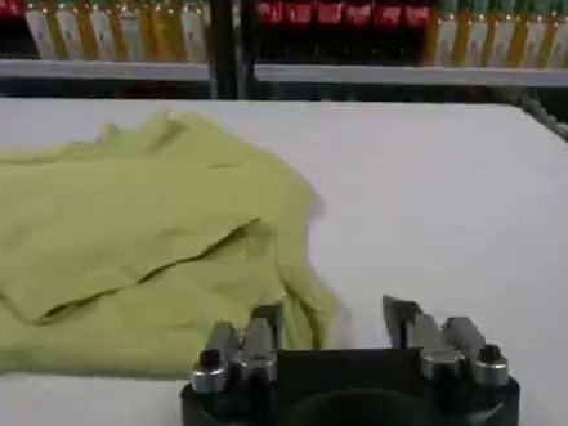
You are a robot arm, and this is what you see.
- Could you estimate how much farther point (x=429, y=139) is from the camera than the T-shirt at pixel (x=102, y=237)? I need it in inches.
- about 6.8 in
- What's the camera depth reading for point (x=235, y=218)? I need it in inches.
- about 13.5 in
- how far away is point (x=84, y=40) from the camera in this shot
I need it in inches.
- about 43.3 in
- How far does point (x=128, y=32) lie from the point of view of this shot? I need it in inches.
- about 42.5 in
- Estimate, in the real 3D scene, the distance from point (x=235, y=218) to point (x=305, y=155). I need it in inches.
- about 6.2 in
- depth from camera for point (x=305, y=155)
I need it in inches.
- about 18.6 in
